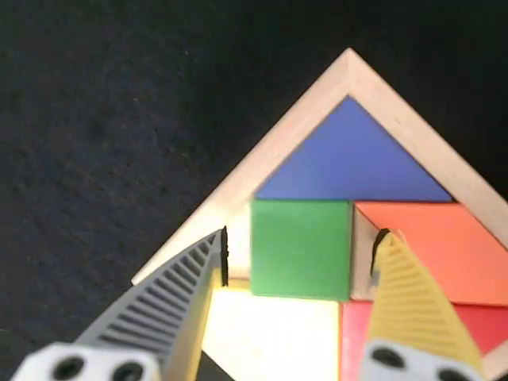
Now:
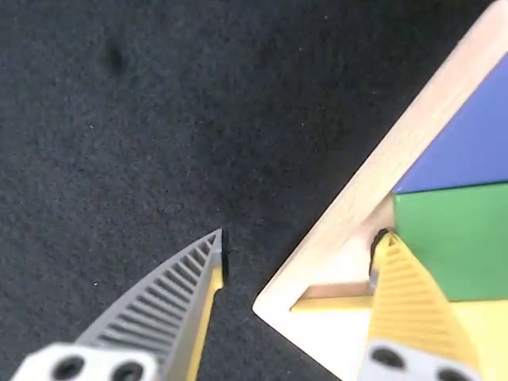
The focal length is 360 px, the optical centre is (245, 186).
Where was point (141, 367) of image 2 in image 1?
on the gripper
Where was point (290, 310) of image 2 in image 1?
hidden
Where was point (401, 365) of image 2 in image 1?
on the gripper
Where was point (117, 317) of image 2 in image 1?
on the gripper
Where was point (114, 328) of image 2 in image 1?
on the gripper
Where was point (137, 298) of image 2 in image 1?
on the gripper
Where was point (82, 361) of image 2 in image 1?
on the gripper
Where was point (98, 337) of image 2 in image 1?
on the gripper
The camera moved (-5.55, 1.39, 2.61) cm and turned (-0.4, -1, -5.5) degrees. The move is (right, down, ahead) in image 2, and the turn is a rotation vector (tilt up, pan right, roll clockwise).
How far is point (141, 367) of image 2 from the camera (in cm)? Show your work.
Match in image 1: it moves with the camera, so can't triangulate
Depth: about 7.1 cm
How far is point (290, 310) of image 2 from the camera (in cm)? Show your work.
Match in image 1: hidden, so can't triangulate
Depth: about 13.2 cm
